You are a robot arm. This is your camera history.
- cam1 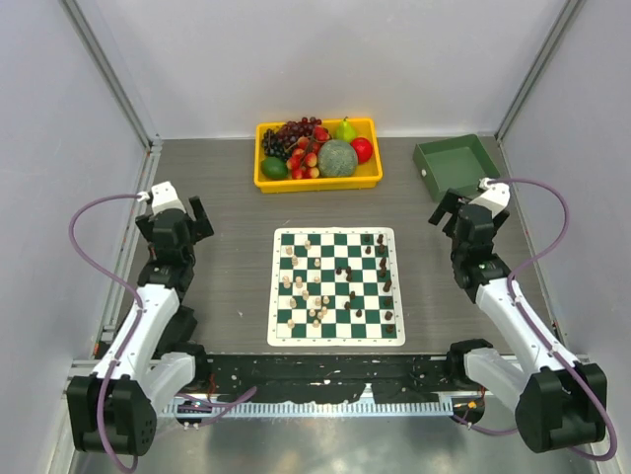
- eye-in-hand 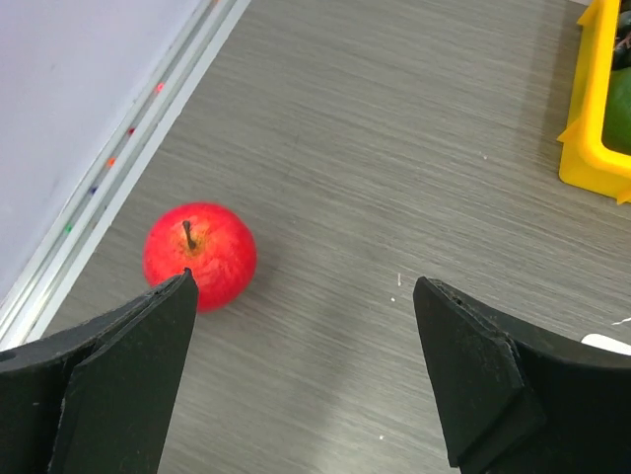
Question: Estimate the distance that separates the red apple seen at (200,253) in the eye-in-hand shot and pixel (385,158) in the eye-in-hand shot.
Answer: About 19.1 centimetres

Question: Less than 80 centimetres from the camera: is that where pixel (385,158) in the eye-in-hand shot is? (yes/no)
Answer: Yes

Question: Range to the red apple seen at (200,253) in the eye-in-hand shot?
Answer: About 24.9 centimetres

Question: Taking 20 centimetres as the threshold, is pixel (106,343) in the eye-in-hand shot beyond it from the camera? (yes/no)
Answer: No

